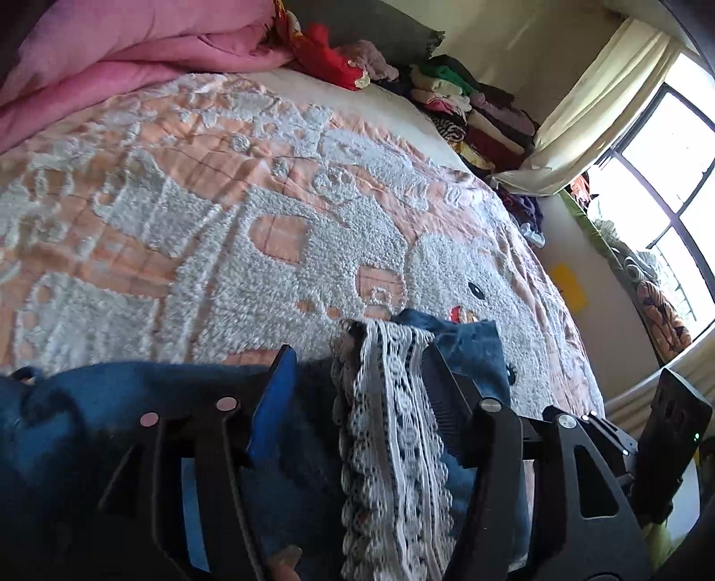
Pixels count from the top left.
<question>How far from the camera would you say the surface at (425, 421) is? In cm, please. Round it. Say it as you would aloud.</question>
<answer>fourteen centimetres</answer>
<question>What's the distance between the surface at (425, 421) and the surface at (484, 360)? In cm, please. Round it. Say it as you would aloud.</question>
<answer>nine centimetres</answer>
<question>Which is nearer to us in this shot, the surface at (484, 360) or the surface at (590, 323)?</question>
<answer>the surface at (484, 360)</answer>
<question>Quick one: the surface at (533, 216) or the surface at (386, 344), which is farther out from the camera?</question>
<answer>the surface at (533, 216)</answer>
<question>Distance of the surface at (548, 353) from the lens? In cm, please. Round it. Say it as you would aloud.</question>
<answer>thirty-three centimetres</answer>
